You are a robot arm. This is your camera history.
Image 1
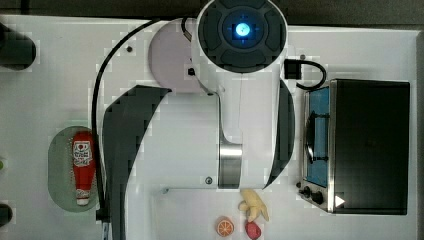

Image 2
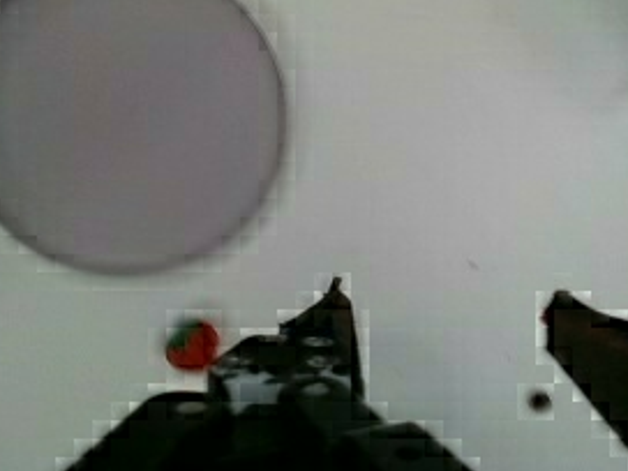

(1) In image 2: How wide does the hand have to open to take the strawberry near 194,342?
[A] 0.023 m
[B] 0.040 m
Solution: B
